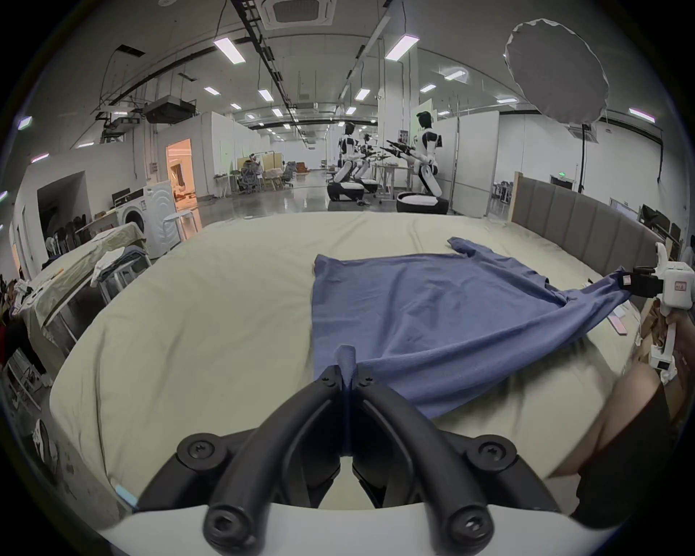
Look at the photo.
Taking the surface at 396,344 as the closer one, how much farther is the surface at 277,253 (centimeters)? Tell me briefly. 32.0 cm, approximately.
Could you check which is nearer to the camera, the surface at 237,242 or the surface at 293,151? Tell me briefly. The surface at 237,242, it seems.
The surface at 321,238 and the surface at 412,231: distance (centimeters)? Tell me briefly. About 35.5 cm apart.
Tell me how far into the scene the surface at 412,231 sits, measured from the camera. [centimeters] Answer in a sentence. That's 76.0 cm.
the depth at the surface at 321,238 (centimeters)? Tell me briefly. Roughly 67.2 cm.
